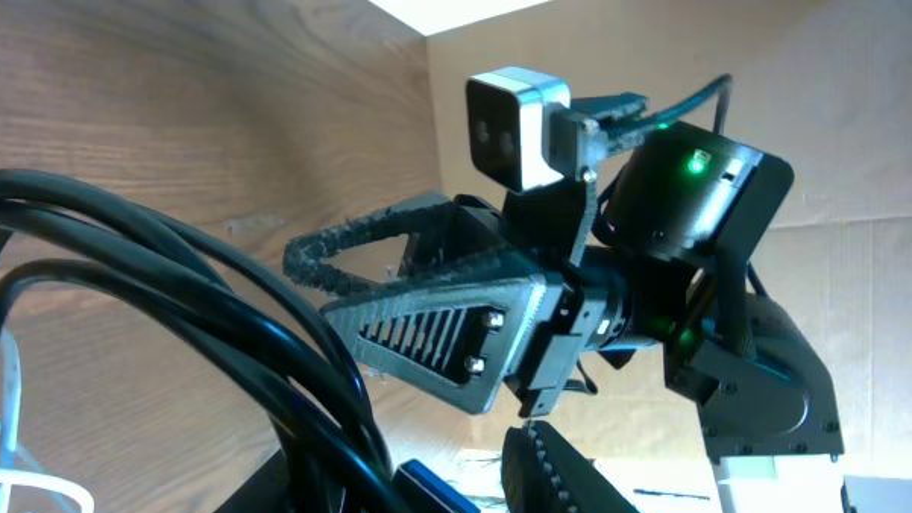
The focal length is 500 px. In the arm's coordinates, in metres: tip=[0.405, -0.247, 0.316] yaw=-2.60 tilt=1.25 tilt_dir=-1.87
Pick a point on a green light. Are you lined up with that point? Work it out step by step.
Green light: pixel (695, 160)
Going straight down, the gripper lands: left of the image
Error right in the image ≈ 0.150 m
Error up in the image ≈ 0.116 m
Image right, in the arm's axes = (cos(yaw), sin(yaw)) = (cos(-2.60), sin(-2.60)) = (-0.857, -0.516)
Image up, in the arm's axes = (-sin(yaw), cos(yaw)) = (0.516, -0.857)
Move = error right * image right + error up * image up = 0.150 * (-0.857, -0.516) + 0.116 * (0.516, -0.857) = (-0.069, -0.177) m
Target = tip + move = (0.405, -0.247) + (-0.069, -0.177) = (0.336, -0.424) m
Distance to move = sqrt((-0.069)^2 + (-0.177)^2) = 0.190 m
Lined up (within 0.02 m)? 0.190 >= 0.02, so no
